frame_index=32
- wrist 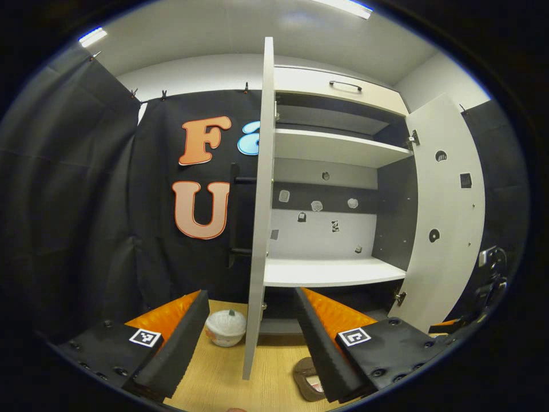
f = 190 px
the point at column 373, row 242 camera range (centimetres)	67.9
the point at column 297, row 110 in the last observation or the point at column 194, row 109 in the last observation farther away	point at column 194, row 109 in the last observation
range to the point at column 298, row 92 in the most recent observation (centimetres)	47.1
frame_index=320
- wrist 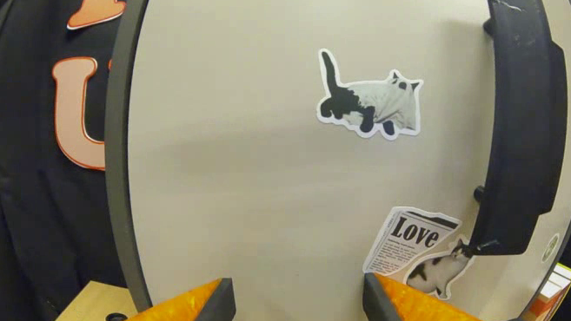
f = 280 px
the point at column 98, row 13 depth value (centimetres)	51.0
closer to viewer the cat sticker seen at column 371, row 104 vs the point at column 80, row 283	cat sticker seen at column 371, row 104
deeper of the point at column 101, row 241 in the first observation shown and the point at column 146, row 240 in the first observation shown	point at column 146, row 240 in the first observation shown
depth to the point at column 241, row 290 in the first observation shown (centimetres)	84.3
